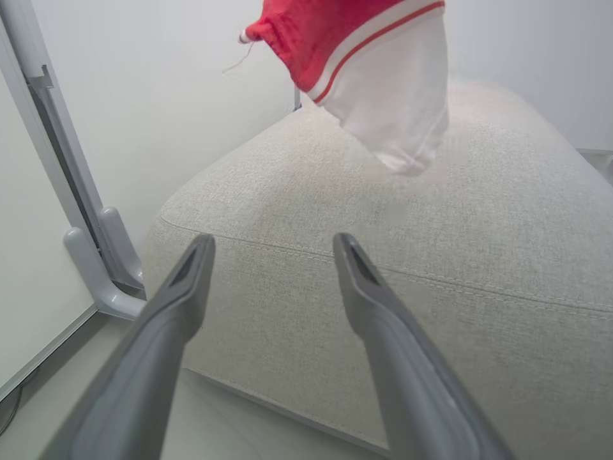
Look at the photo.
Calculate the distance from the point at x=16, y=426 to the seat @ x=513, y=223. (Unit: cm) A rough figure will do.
77 cm

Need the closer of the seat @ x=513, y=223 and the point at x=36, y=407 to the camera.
the seat @ x=513, y=223

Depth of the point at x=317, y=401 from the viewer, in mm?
347 mm

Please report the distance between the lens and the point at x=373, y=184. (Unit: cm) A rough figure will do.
34 cm

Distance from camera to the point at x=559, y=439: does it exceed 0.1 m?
yes

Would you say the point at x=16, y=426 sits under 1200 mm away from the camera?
yes

